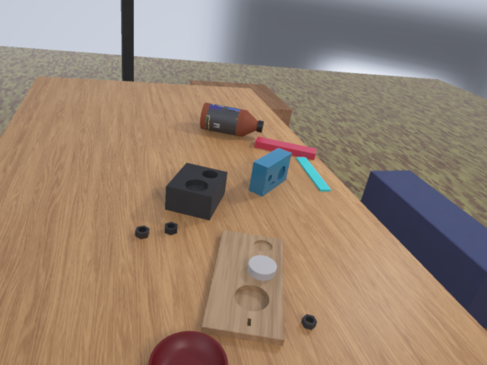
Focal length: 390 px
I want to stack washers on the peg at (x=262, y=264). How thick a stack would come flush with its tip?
11 mm
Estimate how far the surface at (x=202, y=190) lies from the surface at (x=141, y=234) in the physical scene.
121 mm
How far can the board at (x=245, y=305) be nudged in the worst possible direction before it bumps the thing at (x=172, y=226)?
69 mm
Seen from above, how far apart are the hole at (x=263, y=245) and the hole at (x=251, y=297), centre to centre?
110 mm
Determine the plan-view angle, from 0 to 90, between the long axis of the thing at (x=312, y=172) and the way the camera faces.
17°
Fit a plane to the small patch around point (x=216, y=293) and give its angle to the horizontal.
0°
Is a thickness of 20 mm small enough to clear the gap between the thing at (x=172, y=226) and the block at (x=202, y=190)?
yes
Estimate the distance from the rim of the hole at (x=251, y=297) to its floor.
9 mm
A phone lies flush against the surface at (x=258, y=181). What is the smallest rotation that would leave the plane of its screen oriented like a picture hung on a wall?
0°
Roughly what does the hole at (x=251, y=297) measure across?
45 mm
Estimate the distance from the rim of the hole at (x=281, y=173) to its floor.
6 mm
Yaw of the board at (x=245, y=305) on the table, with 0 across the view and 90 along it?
85°
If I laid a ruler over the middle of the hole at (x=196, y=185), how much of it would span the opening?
40 mm
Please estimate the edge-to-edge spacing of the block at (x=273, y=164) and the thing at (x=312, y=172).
58 mm
